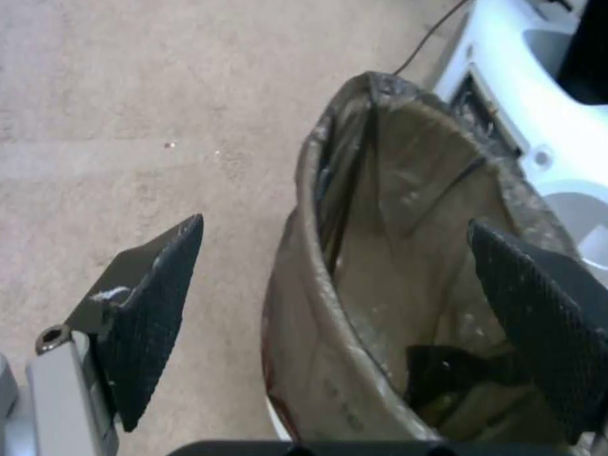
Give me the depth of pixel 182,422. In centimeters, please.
34.9 cm
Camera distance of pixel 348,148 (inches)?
11.4 in
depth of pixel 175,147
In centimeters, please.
50.7 cm
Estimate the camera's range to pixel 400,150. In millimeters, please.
321 mm
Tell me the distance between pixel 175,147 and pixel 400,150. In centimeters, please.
35.4 cm
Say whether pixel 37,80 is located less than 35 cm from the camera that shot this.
no
